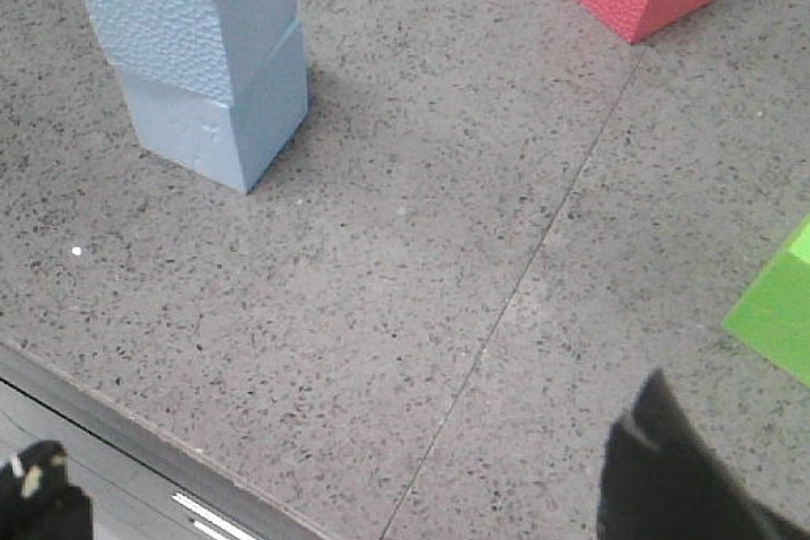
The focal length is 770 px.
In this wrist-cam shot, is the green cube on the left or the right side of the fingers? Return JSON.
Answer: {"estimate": "right"}
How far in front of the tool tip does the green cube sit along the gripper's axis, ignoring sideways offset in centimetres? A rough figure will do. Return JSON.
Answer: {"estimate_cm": 17}
